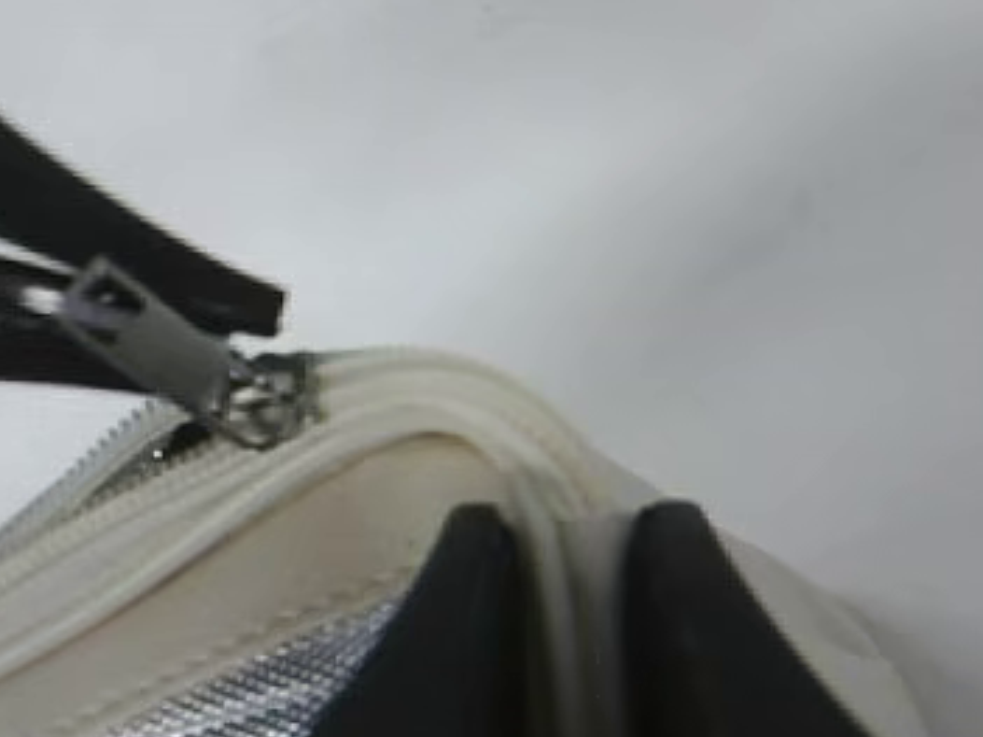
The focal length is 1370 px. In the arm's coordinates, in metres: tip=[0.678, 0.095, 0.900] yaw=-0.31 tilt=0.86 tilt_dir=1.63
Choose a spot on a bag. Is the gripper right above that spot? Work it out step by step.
Bag: pixel (348, 724)
Where the gripper would land: (852, 727)
Gap right in the picture ≈ 0.000 m
Gap up in the picture ≈ -0.012 m
Picture right, in the arm's axes = (cos(yaw), sin(yaw)) = (cos(-0.31), sin(-0.31)) = (0.952, -0.305)
Picture up, in the arm's axes = (-sin(yaw), cos(yaw)) = (0.305, 0.952)
Move = gap right × picture right + gap up × picture up = 0.000 × (0.952, -0.305) + (-0.012) × (0.305, 0.952) = (-0.004, -0.011) m
Goal = tip + move = (0.678, 0.095) + (-0.004, -0.011) = (0.674, 0.084) m
Distance to move = √((-0.004)² + (-0.011)²) = 0.012 m
Lined up (within 0.02 m)? 0.012 < 0.02, so yes
